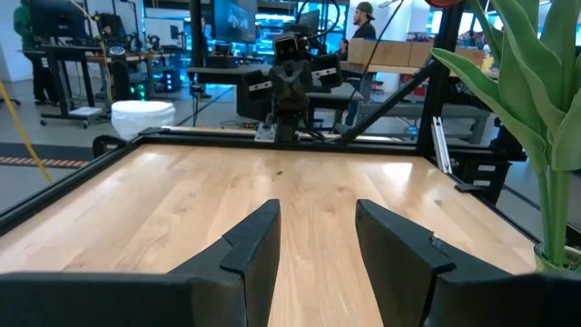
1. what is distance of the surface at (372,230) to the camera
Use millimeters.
About 90 millimeters
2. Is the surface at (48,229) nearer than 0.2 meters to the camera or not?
No
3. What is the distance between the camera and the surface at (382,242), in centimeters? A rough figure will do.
About 8 centimeters
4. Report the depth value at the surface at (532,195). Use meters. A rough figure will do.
About 2.72 meters
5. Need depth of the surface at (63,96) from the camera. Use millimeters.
About 4058 millimeters
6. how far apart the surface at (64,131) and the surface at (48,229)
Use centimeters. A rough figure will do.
About 430 centimeters
